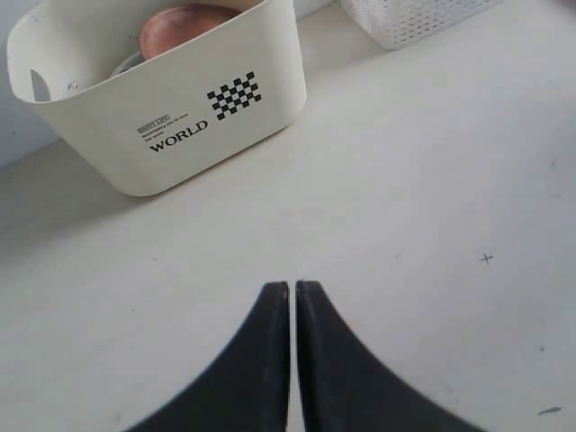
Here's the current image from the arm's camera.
the surface at (285,306) range from camera (centimetres) ... 10.1
the surface at (55,198) distance from viewpoint (centimetres) ... 48.6
depth of the surface at (453,78) (centimetres) ... 47.1
